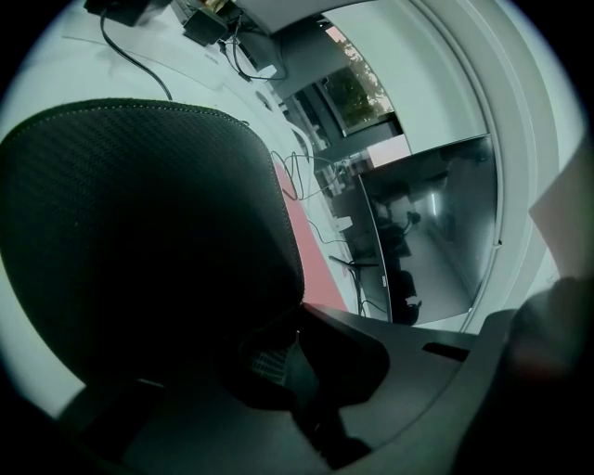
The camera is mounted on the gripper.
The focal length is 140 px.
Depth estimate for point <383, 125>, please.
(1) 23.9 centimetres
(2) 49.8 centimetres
2
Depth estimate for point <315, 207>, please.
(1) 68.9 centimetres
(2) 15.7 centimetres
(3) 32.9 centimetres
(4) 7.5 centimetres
3
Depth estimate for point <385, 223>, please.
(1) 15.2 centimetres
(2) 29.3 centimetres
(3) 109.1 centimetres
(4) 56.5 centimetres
2
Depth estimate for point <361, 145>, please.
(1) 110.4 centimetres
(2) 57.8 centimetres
2
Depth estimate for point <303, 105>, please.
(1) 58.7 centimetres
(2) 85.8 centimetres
1
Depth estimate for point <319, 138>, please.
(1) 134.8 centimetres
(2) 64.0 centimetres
2
